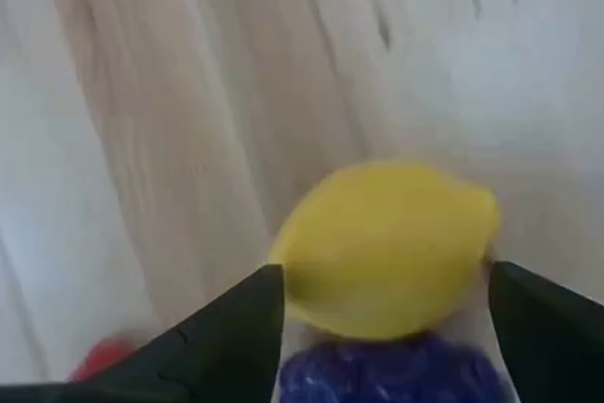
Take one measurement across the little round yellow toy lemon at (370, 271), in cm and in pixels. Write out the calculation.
Real size ≈ 4.4 cm
Endpoints: (344, 336), (415, 163)
Size in the image = √((415 − 344)² + (336 − 163)²) = 187 px
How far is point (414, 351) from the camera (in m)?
0.110
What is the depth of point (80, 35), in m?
0.151
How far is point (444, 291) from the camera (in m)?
0.106
